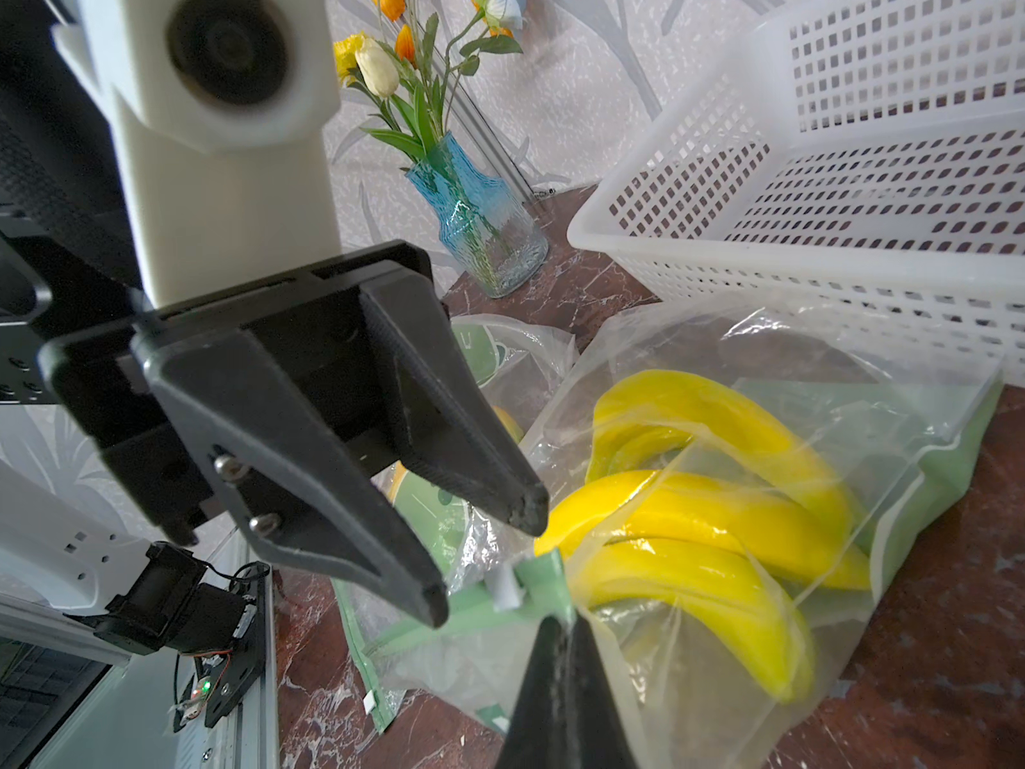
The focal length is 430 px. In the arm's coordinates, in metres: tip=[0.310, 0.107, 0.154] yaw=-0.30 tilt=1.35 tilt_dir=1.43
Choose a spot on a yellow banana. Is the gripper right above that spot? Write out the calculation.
Yellow banana: pixel (705, 580)
Where the gripper would land: (770, 761)
Gap right in the picture ≈ 0.010 m (measured parallel to the ground, though from here the point appears left of the landing spot)
Gap up in the picture ≈ 0.041 m
Picture right, in the arm's axes = (cos(yaw), sin(yaw)) = (cos(-0.30), sin(-0.30)) = (0.955, -0.296)
Picture up, in the arm's axes = (-sin(yaw), cos(yaw)) = (0.296, 0.955)
Move = gap right × picture right + gap up × picture up = 0.010 × (0.955, -0.296) + 0.041 × (0.296, 0.955) = (0.022, 0.036) m
Goal = tip + move = (0.310, 0.107) + (0.022, 0.036) = (0.332, 0.143) m
Distance to move = √(0.022² + 0.036²) = 0.042 m
Lined up (within 0.02 m)? 0.042 ≥ 0.02, so no
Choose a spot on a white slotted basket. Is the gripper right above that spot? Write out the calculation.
White slotted basket: pixel (931, 161)
Where the gripper would land: (770, 761)
Gap right in the picture ≈ 0.217 m
Gap up in the picture ≈ 0.288 m
Picture right, in the arm's axes = (cos(yaw), sin(yaw)) = (cos(-0.30), sin(-0.30)) = (0.955, -0.296)
Picture up, in the arm's axes = (-sin(yaw), cos(yaw)) = (0.296, 0.955)
Move = gap right × picture right + gap up × picture up = 0.217 × (0.955, -0.296) + 0.288 × (0.296, 0.955) = (0.292, 0.211) m
Goal = tip + move = (0.310, 0.107) + (0.292, 0.211) = (0.602, 0.318) m
Distance to move = √(0.292² + 0.211²) = 0.360 m
Lined up (within 0.02 m)? 0.360 ≥ 0.02, so no
